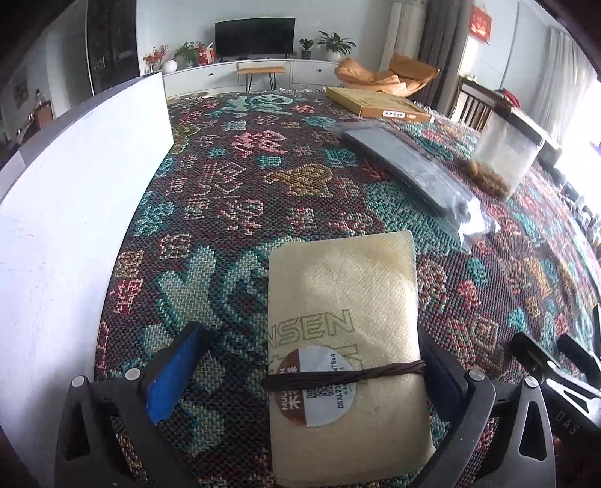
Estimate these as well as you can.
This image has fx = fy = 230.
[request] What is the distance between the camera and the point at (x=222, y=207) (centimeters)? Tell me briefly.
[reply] Maybe 16.7 cm.
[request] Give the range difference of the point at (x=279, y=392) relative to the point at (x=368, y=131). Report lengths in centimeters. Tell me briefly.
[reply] My estimate is -18.0 cm.
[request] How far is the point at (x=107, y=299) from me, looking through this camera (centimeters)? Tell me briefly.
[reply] It's roughly 11.2 cm from the lens.
